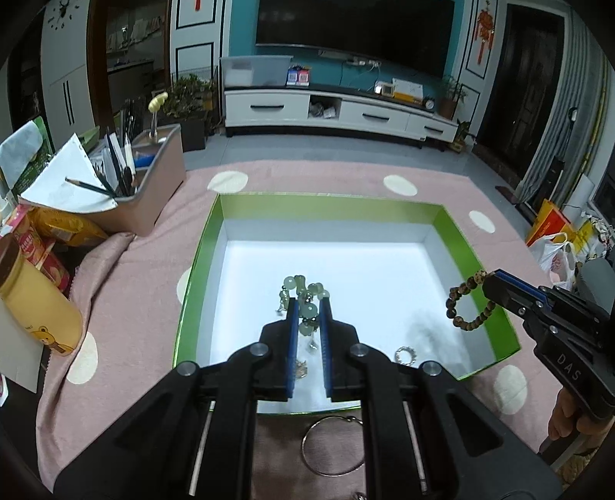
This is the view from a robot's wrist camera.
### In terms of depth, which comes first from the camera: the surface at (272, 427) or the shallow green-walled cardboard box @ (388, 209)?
The surface at (272, 427).

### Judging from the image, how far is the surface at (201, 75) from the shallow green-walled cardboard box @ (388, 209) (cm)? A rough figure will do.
194cm.

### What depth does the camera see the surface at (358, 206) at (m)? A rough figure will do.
0.26m.

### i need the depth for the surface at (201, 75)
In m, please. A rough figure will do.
1.38m.

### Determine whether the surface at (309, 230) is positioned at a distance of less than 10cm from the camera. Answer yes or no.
No.

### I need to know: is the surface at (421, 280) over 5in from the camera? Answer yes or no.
Yes.

